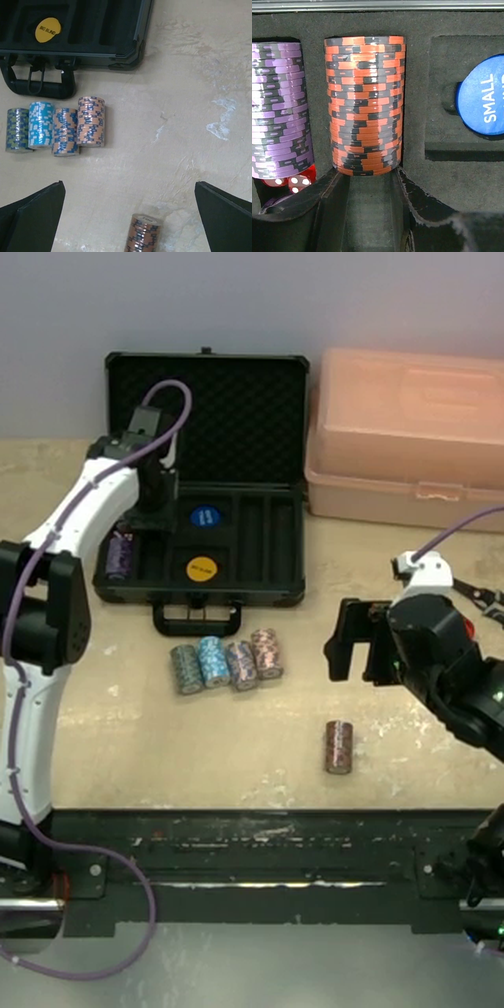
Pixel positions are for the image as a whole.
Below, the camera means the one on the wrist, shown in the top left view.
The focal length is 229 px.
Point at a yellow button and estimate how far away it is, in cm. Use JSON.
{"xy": [47, 30], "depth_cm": 37.6}
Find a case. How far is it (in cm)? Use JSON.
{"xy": [137, 31], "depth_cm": 31.2}
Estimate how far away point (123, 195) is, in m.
0.32
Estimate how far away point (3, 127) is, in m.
0.40
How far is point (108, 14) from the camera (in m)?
0.34
